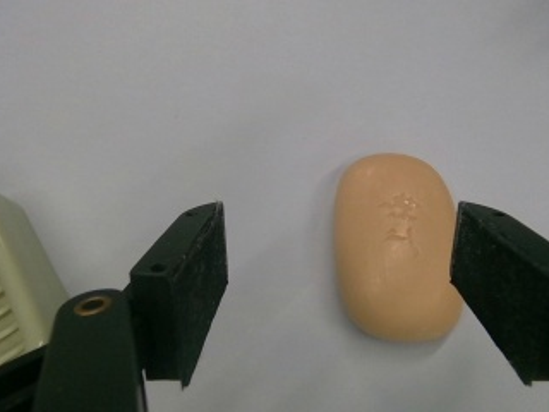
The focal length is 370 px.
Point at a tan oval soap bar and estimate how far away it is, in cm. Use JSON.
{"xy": [395, 206], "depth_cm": 16.9}
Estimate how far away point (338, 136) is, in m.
0.219
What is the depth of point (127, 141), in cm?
21.7
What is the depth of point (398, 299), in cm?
15.2
